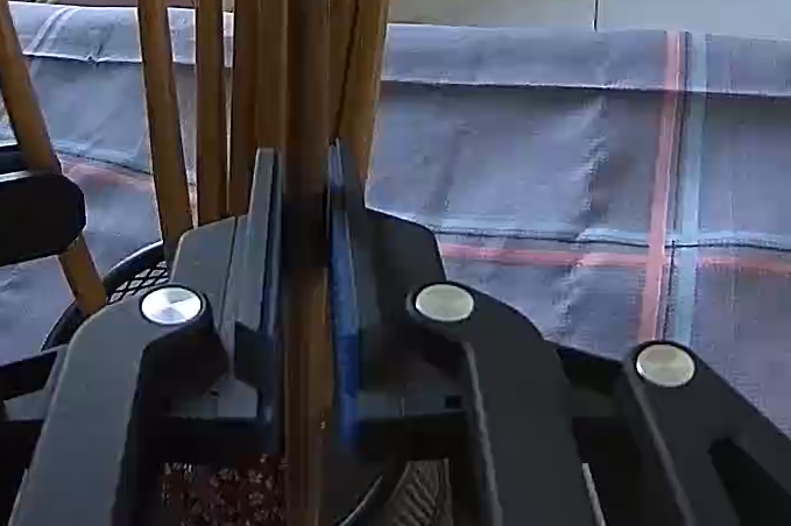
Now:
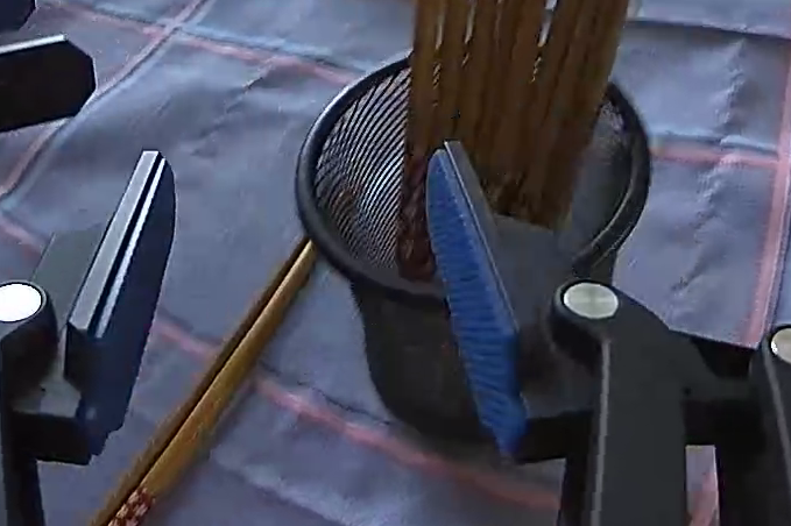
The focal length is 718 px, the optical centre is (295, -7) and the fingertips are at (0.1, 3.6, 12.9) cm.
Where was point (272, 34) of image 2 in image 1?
[78, 135]
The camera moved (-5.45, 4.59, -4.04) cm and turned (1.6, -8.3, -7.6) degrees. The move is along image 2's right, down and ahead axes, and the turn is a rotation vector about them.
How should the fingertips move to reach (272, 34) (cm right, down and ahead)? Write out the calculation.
In image 1: (78, 135)
Lens distortion: too large to triangulate
Depth ≈ 39.0 cm
Right of the camera = (x - centre x) × depth / focal length = (272 - 295) × 39.0 / 718 = -1.2 cm
Down from the camera = (y - centre y) × depth / focal length = (34 - (-7)) × 39.0 / 718 = 2.2 cm
From the fingertips = (right, down, depth) - fingertips = (-1.2, 2.2, 39.0) - (0.1, 3.6, 12.9) = (-1.3, -1.4, 26.1) cm
Between the fingers? no
